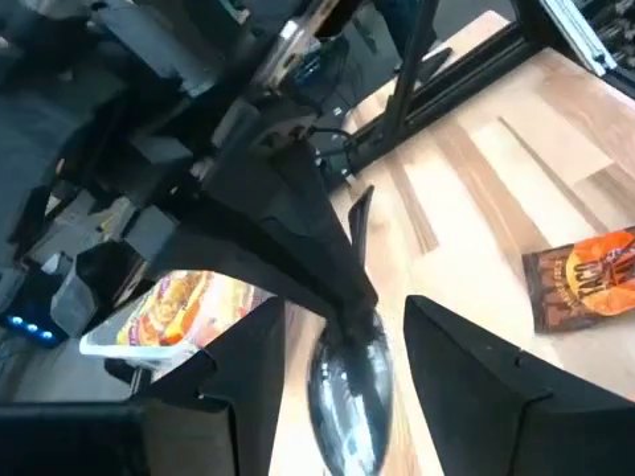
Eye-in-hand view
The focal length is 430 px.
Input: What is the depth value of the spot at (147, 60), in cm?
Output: That's 12.4 centimetres.
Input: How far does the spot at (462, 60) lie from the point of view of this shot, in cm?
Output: 63.0 centimetres from the camera.
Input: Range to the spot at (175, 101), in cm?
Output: I'd say 12.9 centimetres.
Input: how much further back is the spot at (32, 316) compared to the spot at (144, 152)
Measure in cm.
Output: The spot at (32, 316) is 317.7 centimetres farther back.
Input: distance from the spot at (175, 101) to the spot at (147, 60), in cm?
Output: Best guess: 1.3 centimetres.
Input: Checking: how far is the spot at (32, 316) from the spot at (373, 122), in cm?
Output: The distance is about 360.4 centimetres.
